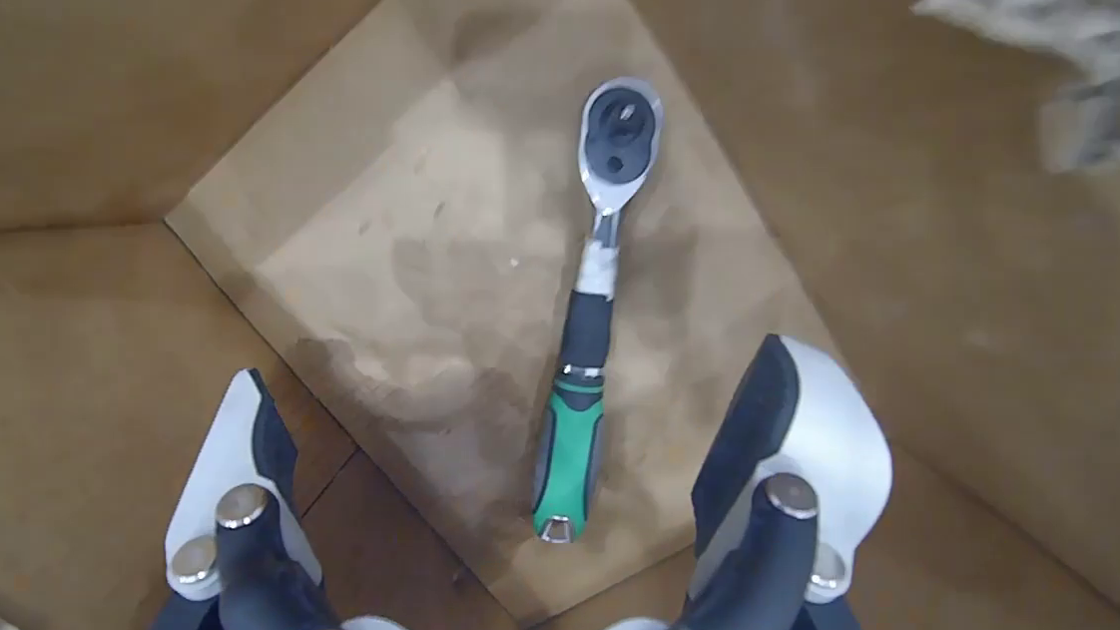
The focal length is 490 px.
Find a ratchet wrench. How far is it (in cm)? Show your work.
Location: (591, 312)
Opposite edges: (566, 543), (627, 78)
Apparent size = sqrt((627 - 566)^2 + (543 - 78)^2) = 469 px
Actual size ≈ 19.9 cm
Distance = focal length * actual size / apparent size = 490 * 19.9 / 469 = 20.8 cm
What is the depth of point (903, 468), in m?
0.207
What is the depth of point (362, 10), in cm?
18.1
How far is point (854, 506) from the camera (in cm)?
8.0
